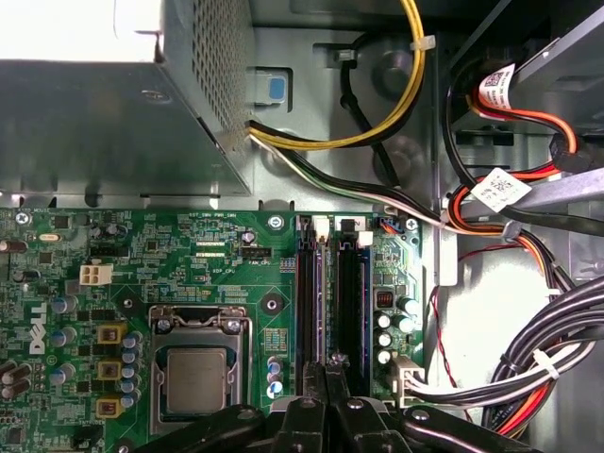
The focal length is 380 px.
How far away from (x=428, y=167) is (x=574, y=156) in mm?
89

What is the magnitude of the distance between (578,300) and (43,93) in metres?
0.184

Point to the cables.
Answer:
(377, 194)

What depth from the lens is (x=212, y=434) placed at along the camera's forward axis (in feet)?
0.287

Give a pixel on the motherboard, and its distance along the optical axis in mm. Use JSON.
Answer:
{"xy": [190, 263], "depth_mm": 198}

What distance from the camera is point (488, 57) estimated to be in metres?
0.145

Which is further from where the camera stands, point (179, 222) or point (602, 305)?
point (179, 222)

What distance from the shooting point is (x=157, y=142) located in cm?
10.3

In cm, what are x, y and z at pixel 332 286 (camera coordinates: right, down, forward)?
(1.6, 2.8, 19.4)

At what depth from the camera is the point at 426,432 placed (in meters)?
0.092

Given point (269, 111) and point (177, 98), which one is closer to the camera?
point (177, 98)

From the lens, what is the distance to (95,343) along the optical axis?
0.634ft

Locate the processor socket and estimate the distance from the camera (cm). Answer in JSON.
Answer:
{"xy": [193, 378], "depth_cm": 18.9}

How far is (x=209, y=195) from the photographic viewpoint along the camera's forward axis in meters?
0.203

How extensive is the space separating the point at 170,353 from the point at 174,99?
151mm

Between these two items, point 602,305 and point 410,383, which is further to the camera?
point 410,383

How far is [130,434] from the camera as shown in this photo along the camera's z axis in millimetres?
191

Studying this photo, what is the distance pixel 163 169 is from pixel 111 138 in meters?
0.038

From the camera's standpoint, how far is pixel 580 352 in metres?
0.144

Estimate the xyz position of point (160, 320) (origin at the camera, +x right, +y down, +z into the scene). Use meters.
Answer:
(-0.072, 0.046, 0.193)
